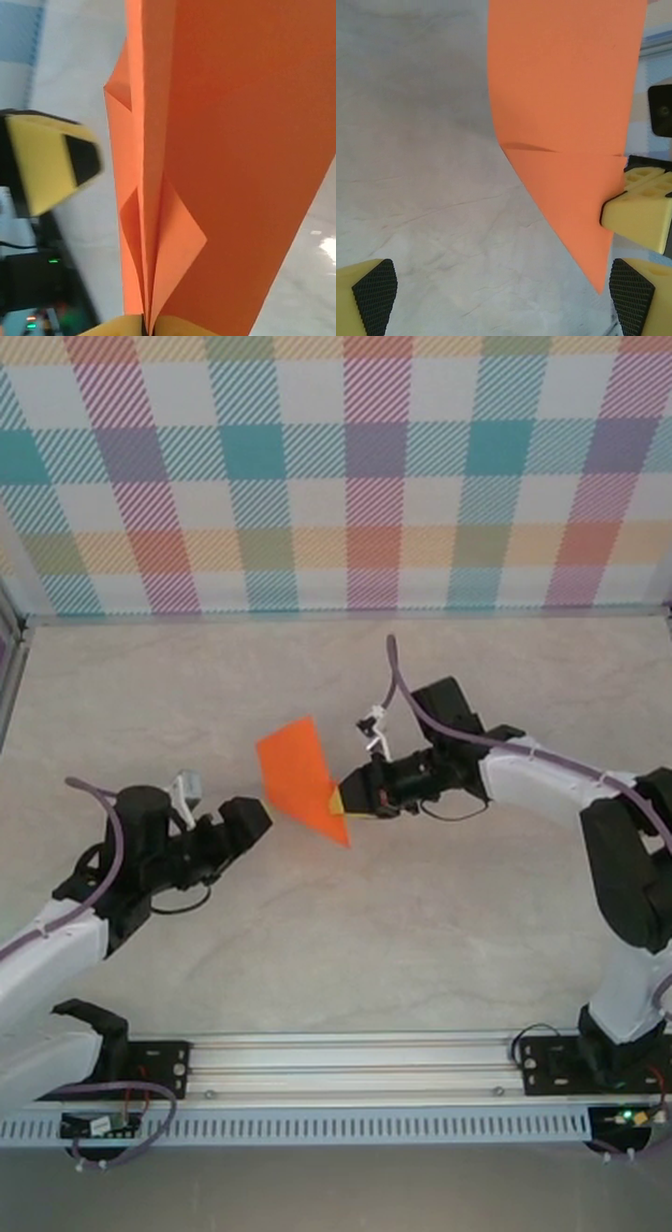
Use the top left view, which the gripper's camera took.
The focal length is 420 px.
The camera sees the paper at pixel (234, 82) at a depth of 10.0 cm.
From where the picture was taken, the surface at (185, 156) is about 9.8 cm away.
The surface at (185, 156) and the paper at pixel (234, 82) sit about 2.1 cm from each other.
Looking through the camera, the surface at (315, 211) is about 20.2 cm away.
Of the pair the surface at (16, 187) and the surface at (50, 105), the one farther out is the surface at (50, 105).
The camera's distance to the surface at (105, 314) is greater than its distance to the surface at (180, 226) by 31.6 cm.
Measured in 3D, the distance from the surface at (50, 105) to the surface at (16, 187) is 31.4 cm.
